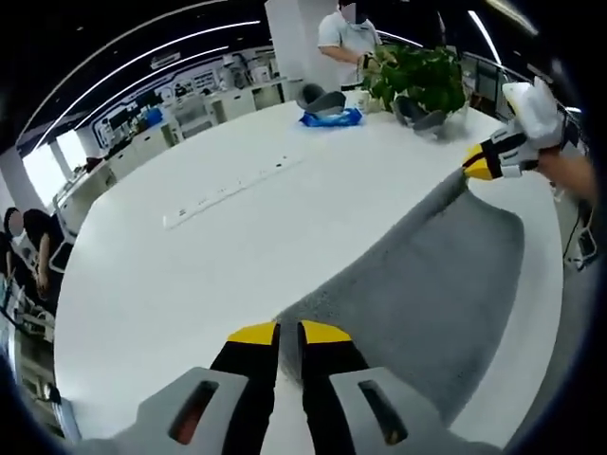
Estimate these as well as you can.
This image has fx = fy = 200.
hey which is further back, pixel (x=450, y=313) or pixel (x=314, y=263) pixel (x=314, y=263)
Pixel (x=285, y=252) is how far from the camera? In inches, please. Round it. 9 inches
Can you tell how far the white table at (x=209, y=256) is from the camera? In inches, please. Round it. 9 inches
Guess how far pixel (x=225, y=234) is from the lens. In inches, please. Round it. 10 inches
